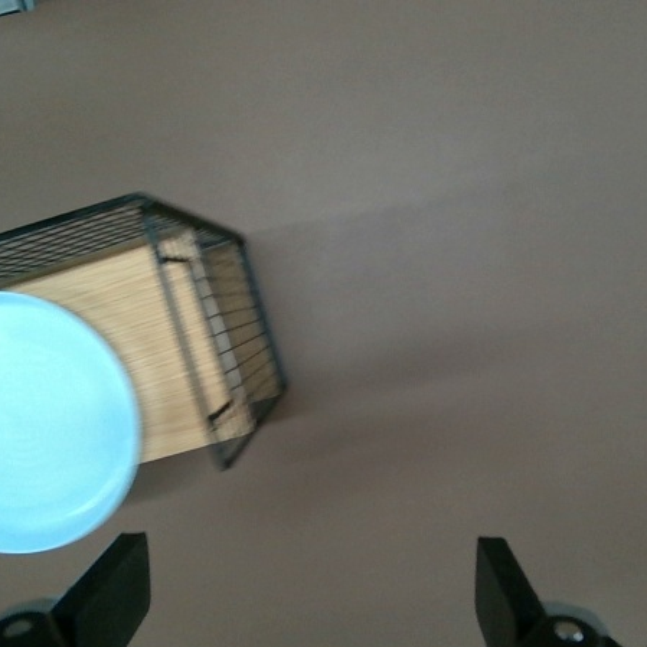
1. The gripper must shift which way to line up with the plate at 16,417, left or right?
left
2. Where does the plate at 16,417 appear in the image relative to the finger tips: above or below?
above
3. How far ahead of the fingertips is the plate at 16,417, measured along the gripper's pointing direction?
about 0.224 m
